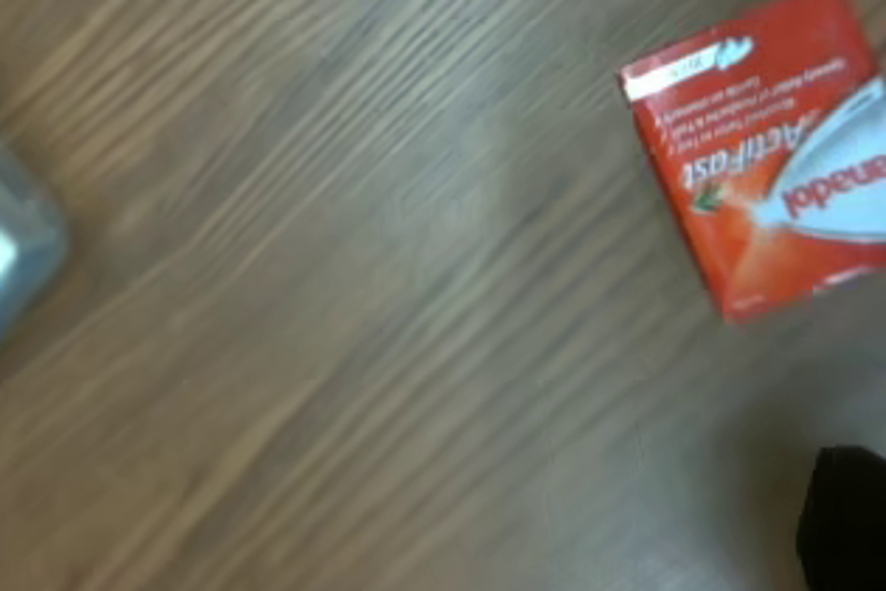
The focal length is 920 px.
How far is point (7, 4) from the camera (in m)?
0.37
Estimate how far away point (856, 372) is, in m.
0.31
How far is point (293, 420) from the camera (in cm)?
35.6
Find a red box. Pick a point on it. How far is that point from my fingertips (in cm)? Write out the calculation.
Where the fingertips would meet: pixel (352, 497), depth: about 9.5 cm
Red box: pixel (791, 170), depth: about 27.8 cm
Ahead = object depth - fingertip depth = 27.8 - 9.5 = 18.3 cm
Right of the fingertips: about 13.4 cm
Down from the fingertips: about -3.2 cm
Total distance = sqrt(ahead^2 + right^2 + down^2) = sqrt(18.3^2 + 13.4^2 + (-3.2)^2) = 22.9 cm
